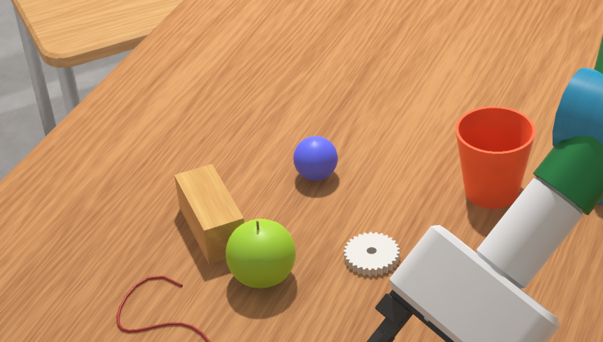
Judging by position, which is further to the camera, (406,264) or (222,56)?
(222,56)

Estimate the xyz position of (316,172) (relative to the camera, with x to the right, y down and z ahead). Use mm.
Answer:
(17, 2, 1254)

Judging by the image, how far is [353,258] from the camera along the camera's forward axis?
3.821 feet

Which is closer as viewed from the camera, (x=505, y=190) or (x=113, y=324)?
(x=113, y=324)

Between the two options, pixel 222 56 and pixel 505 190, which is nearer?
pixel 505 190

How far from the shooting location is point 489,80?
1416 mm

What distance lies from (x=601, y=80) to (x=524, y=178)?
0.391 m

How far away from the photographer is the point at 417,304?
89.2 centimetres

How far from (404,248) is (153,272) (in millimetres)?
261

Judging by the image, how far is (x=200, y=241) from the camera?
1195mm

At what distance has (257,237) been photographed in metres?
1.117

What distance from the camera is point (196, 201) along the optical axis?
1192mm

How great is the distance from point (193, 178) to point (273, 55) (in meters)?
0.320

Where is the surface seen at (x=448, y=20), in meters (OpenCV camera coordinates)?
(0.197, -0.202, 1.531)

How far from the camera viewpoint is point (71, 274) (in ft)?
3.888

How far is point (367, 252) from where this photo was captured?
1.171 m

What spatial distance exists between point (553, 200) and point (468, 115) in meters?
0.357
